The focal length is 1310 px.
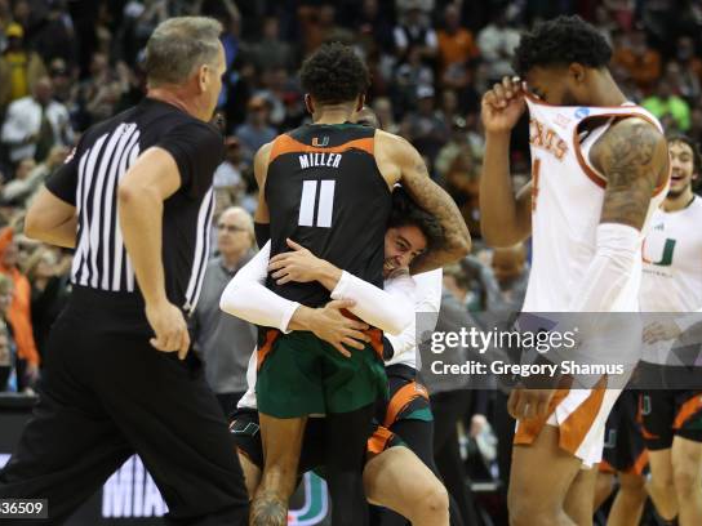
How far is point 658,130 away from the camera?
17.1 feet

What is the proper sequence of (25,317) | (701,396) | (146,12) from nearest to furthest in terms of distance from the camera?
(701,396) < (25,317) < (146,12)

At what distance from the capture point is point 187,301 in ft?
16.4

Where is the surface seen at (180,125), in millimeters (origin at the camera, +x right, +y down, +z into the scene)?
(-637, -512, 4872)

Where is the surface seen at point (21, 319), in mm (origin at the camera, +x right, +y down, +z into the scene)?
(-2814, 479, 11150)

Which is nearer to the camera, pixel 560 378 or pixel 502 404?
pixel 560 378

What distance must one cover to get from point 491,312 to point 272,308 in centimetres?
533

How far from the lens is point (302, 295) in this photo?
210 inches

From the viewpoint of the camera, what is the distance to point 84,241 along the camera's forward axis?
4.95m

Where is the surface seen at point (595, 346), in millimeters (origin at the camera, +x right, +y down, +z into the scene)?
(978, 333, 5235)

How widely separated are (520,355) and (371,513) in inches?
69.8

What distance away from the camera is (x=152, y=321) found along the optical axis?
464cm

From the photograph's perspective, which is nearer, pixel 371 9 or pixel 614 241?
pixel 614 241

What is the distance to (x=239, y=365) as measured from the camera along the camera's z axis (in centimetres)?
951

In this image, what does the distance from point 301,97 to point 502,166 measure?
43.7 ft

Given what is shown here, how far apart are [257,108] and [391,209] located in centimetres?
1180

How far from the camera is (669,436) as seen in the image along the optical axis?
8.39m

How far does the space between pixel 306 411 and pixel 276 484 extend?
0.32 m

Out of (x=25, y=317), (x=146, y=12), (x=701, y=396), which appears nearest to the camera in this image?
(x=701, y=396)

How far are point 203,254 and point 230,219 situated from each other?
4.74m

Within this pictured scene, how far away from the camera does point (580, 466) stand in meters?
5.25

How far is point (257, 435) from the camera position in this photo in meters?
5.70

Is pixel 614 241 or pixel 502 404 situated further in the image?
pixel 502 404
